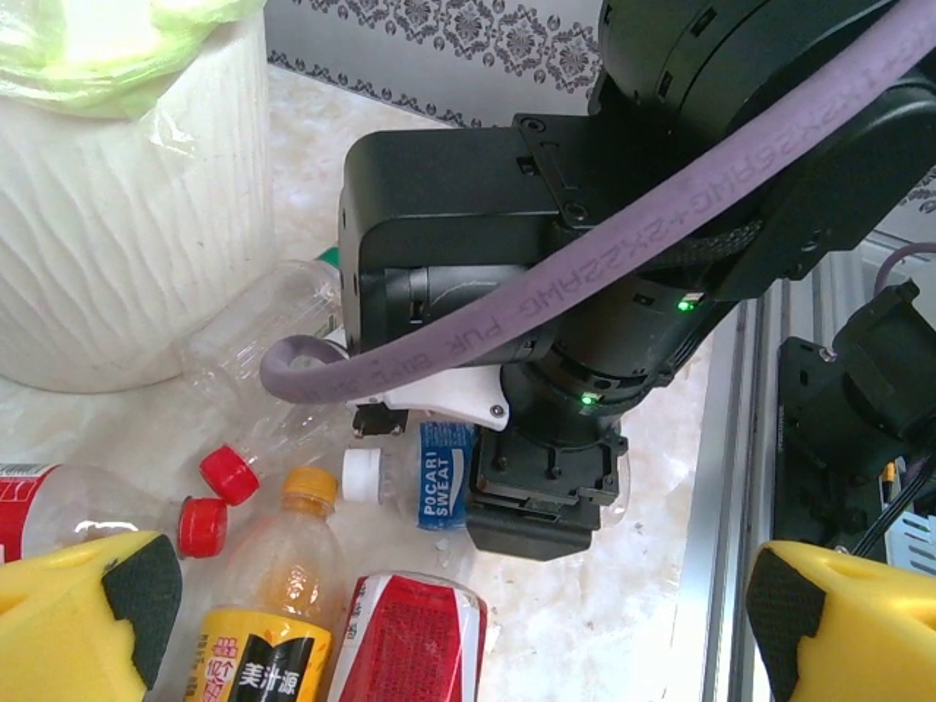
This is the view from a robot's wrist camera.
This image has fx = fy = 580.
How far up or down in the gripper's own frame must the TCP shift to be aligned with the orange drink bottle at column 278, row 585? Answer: Down: 144 mm.
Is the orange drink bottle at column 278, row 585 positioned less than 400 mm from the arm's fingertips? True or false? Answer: True.
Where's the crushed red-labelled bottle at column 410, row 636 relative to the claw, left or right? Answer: left
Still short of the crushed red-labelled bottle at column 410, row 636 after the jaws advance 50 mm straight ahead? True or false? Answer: True.
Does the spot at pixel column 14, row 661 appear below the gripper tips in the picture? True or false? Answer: True.
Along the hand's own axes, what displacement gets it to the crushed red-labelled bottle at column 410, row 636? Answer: Left: 23 mm, down: 149 mm and forward: 102 mm.
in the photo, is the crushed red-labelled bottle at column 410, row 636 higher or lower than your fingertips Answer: Lower.
